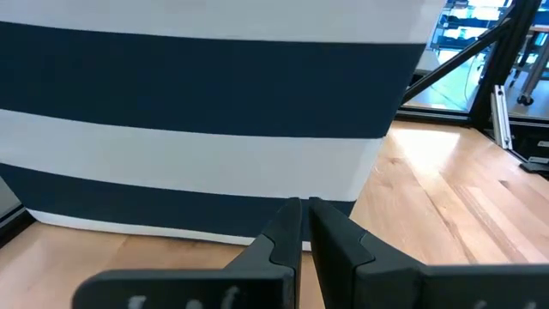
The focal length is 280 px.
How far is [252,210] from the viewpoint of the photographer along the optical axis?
9.73 inches

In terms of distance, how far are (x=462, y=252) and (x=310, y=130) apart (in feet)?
0.852

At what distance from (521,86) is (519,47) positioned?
397.2cm

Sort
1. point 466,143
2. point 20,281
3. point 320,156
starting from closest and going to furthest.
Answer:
point 320,156 → point 20,281 → point 466,143

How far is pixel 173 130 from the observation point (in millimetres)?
198

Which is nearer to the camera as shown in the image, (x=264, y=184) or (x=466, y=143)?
(x=264, y=184)

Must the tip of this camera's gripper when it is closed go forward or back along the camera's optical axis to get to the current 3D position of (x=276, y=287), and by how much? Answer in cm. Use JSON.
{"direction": "back", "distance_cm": 7.4}

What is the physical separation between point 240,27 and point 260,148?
8.3 centimetres

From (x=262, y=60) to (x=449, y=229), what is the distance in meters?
0.327

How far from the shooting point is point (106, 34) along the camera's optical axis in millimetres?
158

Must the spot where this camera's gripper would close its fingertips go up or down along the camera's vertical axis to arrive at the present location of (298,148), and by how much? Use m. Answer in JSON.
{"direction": "up", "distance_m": 0.026}

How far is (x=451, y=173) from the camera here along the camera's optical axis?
47.0 cm

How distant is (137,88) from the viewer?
0.587 feet

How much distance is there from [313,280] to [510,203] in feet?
1.116

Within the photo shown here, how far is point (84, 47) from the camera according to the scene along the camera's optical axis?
16.4cm

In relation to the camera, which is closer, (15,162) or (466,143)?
(15,162)

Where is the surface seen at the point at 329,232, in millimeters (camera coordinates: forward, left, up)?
(76, -15, -20)

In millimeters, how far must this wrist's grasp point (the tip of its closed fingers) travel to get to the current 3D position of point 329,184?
109

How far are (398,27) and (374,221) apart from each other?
261mm

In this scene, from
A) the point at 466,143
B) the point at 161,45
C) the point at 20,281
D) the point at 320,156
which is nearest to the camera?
the point at 161,45

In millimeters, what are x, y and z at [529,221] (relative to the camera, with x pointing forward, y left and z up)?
(373, -343, -85)

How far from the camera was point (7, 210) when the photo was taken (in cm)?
29.9

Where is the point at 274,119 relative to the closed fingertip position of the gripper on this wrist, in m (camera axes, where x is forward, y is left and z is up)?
(0.078, 0.011, 0.045)

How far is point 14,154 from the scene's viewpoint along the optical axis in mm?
227

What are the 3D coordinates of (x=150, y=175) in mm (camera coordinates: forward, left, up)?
(230, 105, -15)

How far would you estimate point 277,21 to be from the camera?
151 mm

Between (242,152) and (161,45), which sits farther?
(242,152)
